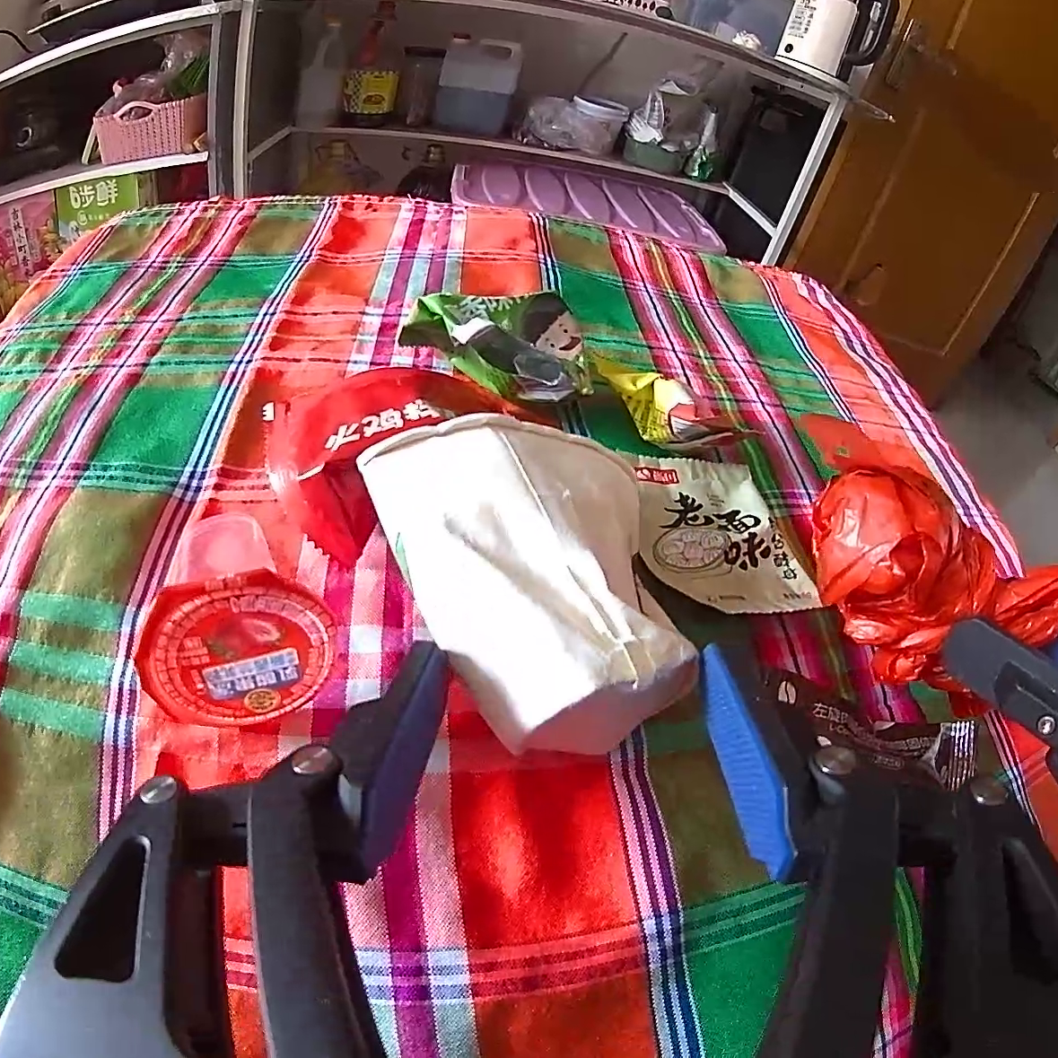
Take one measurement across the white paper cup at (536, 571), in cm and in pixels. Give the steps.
Real size ≈ 8.9 cm
Endpoints: (474, 415), (607, 751)
Apparent size = √((607 − 474)² + (751 − 415)²) = 361 px
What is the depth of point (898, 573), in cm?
11.1
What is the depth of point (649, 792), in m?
0.13
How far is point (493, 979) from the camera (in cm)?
8.5
